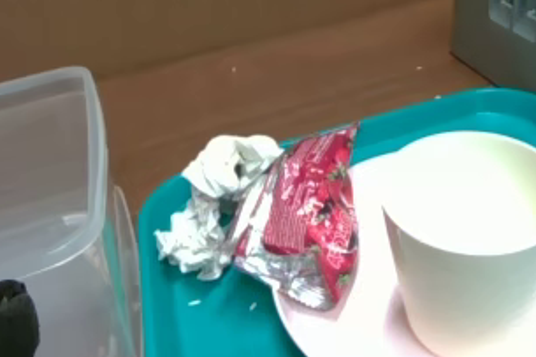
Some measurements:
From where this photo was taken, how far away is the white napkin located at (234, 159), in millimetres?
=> 340 millimetres
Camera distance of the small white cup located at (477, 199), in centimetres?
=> 26 centimetres
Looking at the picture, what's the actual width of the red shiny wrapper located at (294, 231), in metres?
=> 0.07 metres
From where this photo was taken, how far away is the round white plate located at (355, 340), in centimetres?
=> 27 centimetres
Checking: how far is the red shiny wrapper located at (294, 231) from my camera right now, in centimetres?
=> 30 centimetres
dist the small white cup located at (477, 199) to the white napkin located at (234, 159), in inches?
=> 6 inches
